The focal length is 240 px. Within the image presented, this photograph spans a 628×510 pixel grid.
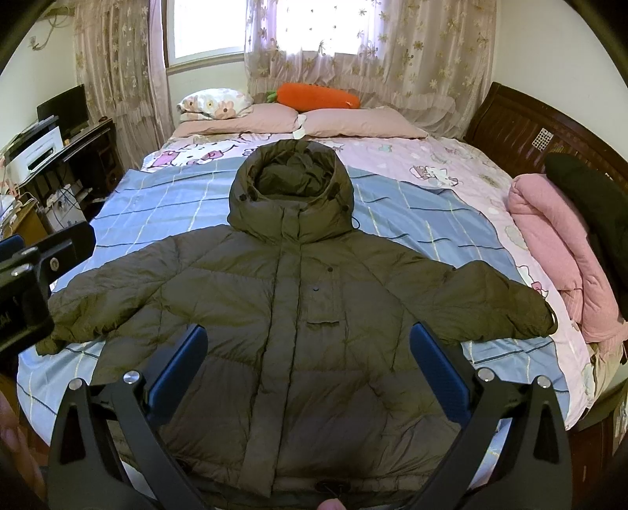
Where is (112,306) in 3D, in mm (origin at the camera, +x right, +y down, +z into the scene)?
(-357, 91, 319)

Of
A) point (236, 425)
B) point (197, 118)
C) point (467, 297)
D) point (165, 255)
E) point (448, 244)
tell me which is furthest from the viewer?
point (197, 118)

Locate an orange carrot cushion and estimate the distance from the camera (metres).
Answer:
(314, 96), 1.176 metres

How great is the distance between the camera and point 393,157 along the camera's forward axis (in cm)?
93.5

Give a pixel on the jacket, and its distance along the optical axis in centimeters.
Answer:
(298,321), 38.5 centimeters

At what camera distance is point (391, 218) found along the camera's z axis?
1.990 ft

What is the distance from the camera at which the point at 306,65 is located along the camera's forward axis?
1.12 metres

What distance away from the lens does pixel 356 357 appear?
1.104 feet

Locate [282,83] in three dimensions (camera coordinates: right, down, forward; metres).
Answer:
(-0.168, -1.050, 1.188)

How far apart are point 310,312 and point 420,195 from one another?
1.834 feet

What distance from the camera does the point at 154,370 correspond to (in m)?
0.07

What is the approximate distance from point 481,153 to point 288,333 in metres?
1.65

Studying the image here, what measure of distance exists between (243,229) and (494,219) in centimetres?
81.0

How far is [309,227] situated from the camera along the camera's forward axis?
495 mm

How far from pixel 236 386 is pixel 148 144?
173.8cm

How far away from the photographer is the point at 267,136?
3.477 ft

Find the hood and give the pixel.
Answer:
(294, 196)

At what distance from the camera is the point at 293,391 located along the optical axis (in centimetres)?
29.1

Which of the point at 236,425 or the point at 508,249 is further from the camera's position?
the point at 508,249

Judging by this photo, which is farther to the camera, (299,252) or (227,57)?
(227,57)
